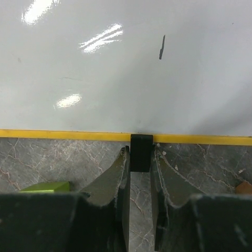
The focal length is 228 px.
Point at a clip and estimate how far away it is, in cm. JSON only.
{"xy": [141, 149], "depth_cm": 14.5}
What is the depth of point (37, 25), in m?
0.154
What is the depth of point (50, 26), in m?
0.153
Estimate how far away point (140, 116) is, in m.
0.157
